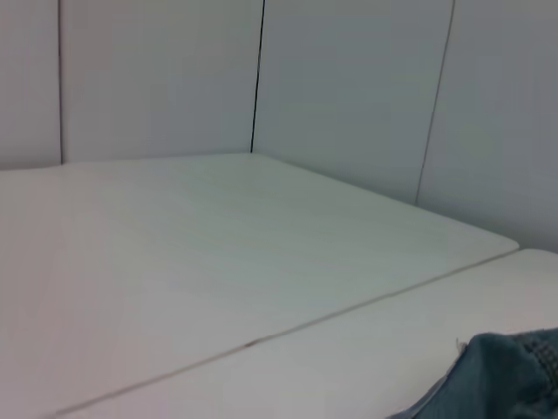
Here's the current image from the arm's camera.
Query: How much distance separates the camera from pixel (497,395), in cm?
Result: 32.0
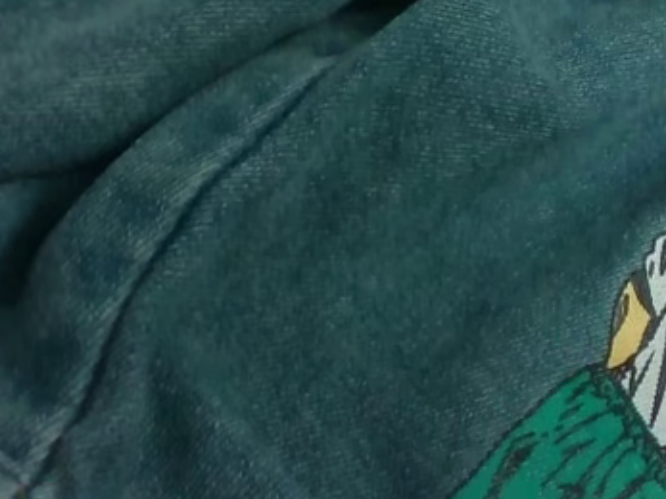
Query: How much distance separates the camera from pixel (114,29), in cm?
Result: 19.5
